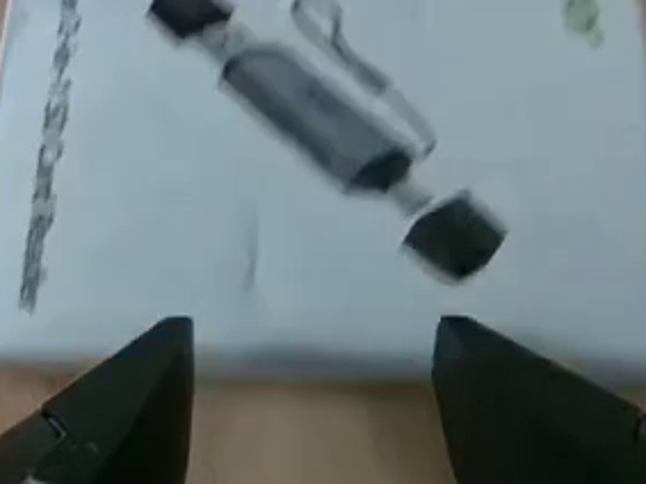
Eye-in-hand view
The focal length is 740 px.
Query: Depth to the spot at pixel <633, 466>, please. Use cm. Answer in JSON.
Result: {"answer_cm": 6.5}
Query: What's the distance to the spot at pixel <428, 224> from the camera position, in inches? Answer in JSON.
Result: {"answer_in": 4.6}
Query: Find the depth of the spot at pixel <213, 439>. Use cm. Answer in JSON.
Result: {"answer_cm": 12.3}
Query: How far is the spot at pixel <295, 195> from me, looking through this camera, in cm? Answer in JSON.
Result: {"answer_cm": 11.8}
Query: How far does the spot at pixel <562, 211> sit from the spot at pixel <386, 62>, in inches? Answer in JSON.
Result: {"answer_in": 1.5}
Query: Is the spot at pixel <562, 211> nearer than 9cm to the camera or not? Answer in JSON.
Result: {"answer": false}
